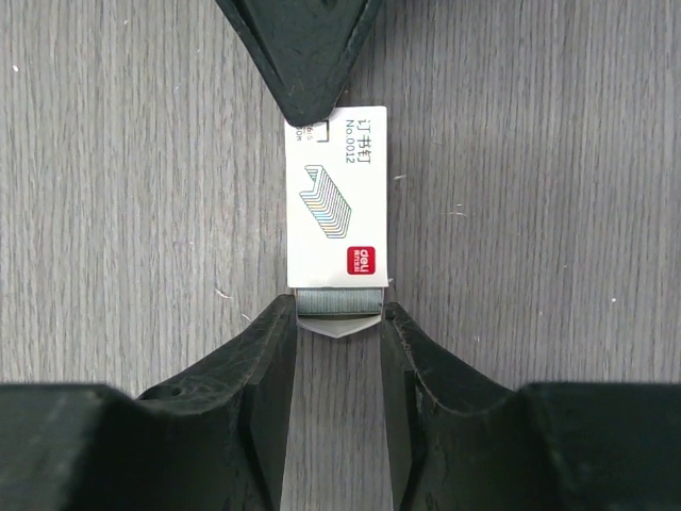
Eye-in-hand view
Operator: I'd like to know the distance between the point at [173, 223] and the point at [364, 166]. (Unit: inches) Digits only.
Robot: 2.6
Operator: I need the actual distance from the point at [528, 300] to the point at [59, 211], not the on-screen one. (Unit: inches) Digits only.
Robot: 6.4
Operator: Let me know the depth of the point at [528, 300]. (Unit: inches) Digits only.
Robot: 6.2
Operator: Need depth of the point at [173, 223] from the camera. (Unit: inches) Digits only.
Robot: 6.1
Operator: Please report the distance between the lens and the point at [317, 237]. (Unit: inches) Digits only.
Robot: 5.5
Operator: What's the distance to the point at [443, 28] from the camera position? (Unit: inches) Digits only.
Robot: 5.9
